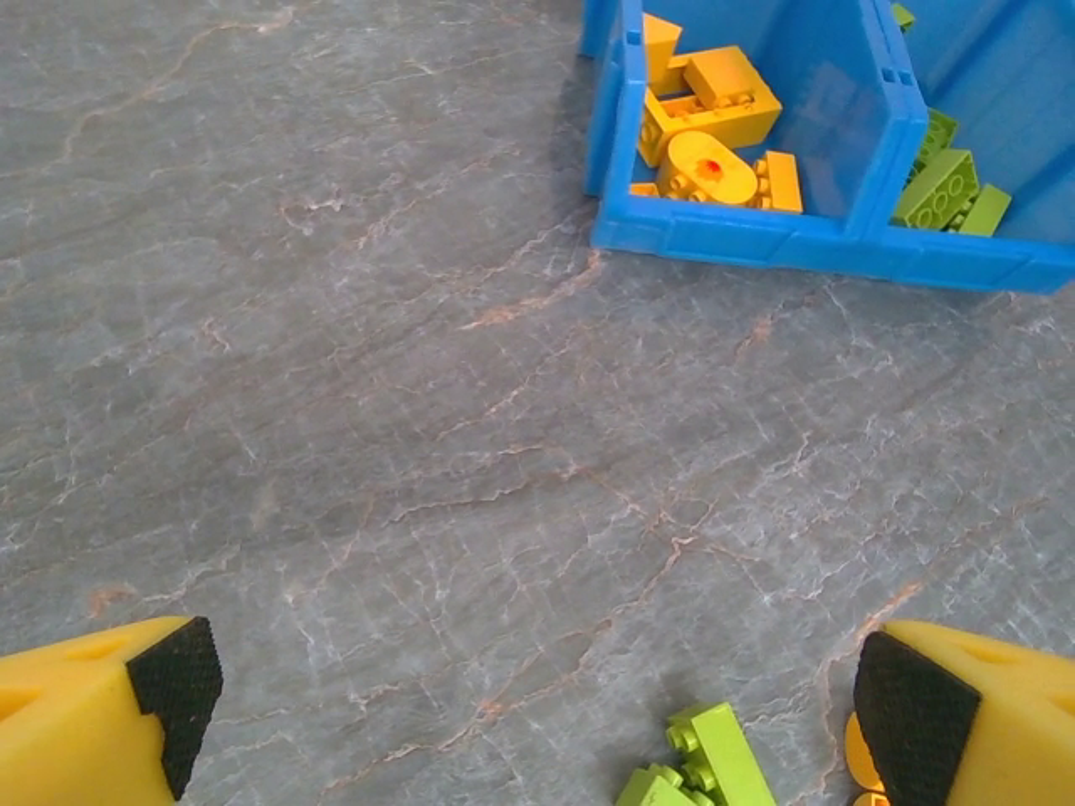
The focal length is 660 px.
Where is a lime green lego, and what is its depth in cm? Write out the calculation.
Location: (946, 183)
Endpoints: (919, 174), (958, 211)
Span in pixels = sqrt((958 - 919)^2 + (211 - 174)^2) = 54 px
True span ≈ 3.7 cm
Distance = focal length * true span / span in pixels = 660 * 3.7 / 54 = 45.2 cm
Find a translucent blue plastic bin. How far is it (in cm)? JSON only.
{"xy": [995, 59], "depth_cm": 46.8}
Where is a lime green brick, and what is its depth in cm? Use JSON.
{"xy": [980, 217], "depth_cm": 43.0}
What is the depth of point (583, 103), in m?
0.47
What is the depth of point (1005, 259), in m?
0.39
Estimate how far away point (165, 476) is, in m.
0.32
